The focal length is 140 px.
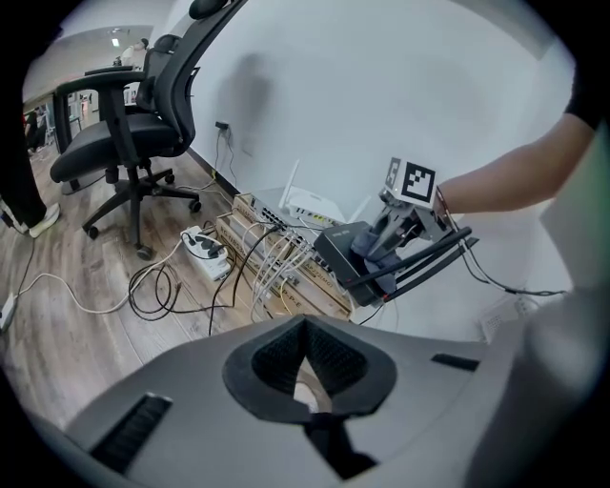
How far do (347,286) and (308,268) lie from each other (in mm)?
140

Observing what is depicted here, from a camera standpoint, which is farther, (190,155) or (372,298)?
(190,155)

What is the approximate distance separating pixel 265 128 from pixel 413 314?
1007 millimetres

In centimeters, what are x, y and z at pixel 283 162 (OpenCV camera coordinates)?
(-9.1, -35.5, 57.5)

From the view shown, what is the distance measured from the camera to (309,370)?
42.1 cm

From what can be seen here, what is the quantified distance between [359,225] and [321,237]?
0.183 meters

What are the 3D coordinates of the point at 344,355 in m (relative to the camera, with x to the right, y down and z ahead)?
(0.022, 0.061, 0.065)

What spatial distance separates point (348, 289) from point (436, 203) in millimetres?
217

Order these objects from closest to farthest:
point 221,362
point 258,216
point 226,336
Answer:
1. point 221,362
2. point 226,336
3. point 258,216

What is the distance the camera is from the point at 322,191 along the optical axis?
0.541 meters

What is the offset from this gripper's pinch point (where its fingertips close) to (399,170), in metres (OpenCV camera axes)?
(0.131, -0.161, 0.064)

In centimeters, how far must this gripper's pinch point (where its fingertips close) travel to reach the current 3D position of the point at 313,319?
1.3

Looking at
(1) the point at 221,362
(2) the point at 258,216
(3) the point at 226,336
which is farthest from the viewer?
(2) the point at 258,216

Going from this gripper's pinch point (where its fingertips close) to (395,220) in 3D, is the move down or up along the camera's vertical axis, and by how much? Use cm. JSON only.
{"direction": "up", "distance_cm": 9.3}

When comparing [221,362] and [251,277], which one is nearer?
[221,362]

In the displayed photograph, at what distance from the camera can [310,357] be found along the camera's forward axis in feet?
0.314

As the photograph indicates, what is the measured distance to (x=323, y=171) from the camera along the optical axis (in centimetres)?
50.3

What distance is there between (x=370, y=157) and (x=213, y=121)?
103.2 centimetres

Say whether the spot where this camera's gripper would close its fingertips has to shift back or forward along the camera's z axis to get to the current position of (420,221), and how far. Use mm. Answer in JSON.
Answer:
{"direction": "forward", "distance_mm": 77}

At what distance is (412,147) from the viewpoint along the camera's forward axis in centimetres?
31.7

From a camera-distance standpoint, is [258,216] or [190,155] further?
[190,155]

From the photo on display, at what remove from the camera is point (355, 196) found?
1.588 feet

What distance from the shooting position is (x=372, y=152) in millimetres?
390

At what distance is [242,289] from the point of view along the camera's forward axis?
451 mm

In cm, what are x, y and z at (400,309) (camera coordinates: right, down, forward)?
(37.6, 25.7, 47.3)

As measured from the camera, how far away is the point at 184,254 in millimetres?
523

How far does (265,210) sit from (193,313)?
451mm
